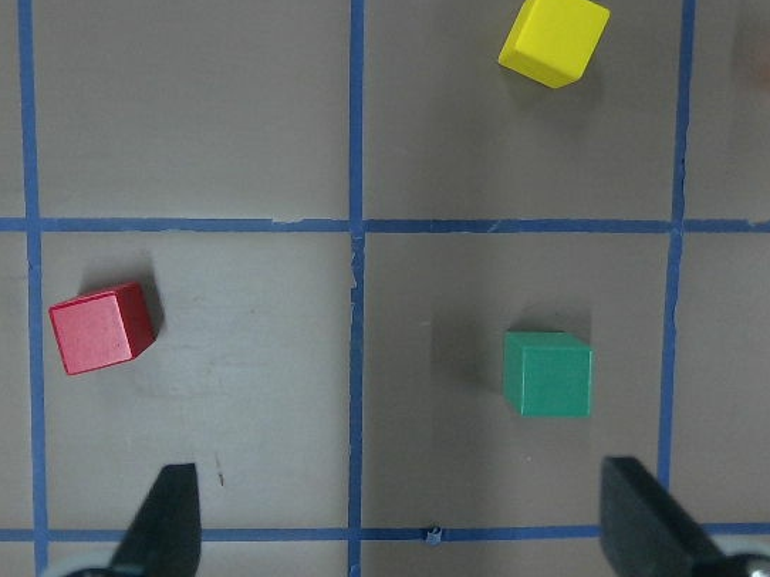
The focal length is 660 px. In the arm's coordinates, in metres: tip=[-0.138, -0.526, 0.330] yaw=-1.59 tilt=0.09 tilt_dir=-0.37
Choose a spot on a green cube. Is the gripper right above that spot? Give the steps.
Green cube: pixel (546, 364)
Going straight down, the gripper lands at: (349, 304)
Error right in the picture ≈ 0.133 m
Error up in the picture ≈ -0.037 m
Picture right, in the arm's axes = (cos(yaw), sin(yaw)) = (cos(-1.59), sin(-1.59)) = (-0.019, -1.000)
Picture up, in the arm's axes = (-sin(yaw), cos(yaw)) = (1.000, -0.019)
Move = error right × picture right + error up × picture up = 0.133 × (-0.019, -1.000) + (-0.037) × (1.000, -0.019) = (-0.040, -0.132) m
Goal = tip + move = (-0.138, -0.526) + (-0.040, -0.132) = (-0.178, -0.658) m
Length of the move = √((-0.040)² + (-0.132)²) = 0.138 m
Lined up (within 0.02 m)? 0.138 ≥ 0.02, so no
